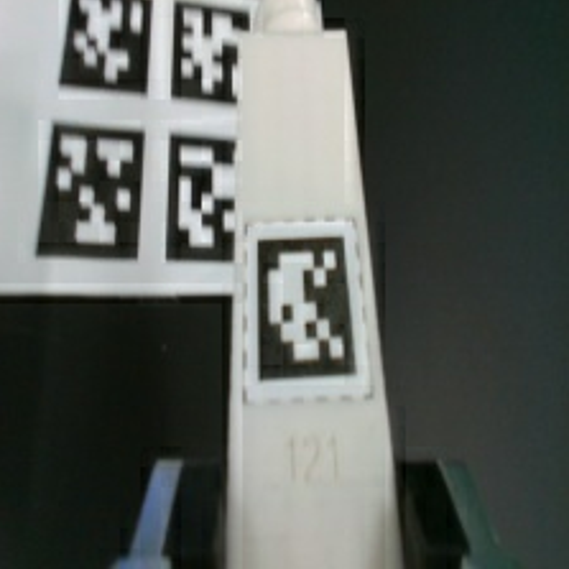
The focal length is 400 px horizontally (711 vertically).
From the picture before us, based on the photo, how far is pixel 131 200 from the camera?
0.22 metres

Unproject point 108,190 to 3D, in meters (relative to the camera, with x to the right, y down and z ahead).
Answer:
(-0.095, -0.029, 0.218)

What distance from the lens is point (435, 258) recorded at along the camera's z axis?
0.791 ft

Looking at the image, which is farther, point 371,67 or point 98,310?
point 371,67

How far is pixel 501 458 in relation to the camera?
0.21m

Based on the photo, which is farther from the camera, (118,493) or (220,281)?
(220,281)

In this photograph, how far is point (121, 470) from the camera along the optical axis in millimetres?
180

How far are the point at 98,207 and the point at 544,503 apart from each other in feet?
0.81

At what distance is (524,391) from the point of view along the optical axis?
0.740 feet

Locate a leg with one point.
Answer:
[304, 304]

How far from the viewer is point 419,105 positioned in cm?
27.7

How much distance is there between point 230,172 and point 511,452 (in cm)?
17.6

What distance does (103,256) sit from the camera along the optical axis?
207 millimetres

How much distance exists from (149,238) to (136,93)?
59 mm

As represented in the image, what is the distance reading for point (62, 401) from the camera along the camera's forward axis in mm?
184

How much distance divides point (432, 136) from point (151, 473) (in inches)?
8.24

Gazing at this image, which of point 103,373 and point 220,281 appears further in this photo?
point 220,281

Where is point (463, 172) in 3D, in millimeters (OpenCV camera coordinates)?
(118, -42, 266)
